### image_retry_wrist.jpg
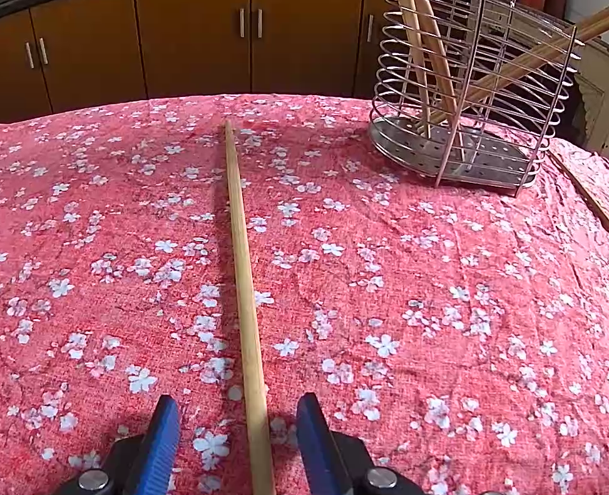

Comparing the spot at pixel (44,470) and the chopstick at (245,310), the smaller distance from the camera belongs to the spot at pixel (44,470).
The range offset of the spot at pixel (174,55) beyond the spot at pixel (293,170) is 0.912 m.
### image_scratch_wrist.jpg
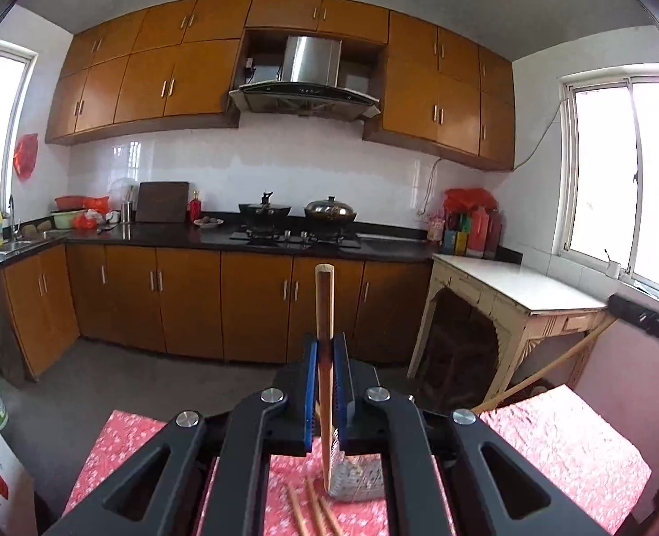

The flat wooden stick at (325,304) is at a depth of 0.106 m.
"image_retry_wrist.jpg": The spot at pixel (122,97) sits 1.201 m from the camera.
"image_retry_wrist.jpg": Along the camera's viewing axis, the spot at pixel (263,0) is 1.074 m out.
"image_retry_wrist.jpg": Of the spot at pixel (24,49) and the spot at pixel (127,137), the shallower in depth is the spot at pixel (127,137).
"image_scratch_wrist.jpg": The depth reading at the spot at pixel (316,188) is 1.812 m.
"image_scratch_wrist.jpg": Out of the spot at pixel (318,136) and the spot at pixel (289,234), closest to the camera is the spot at pixel (289,234).
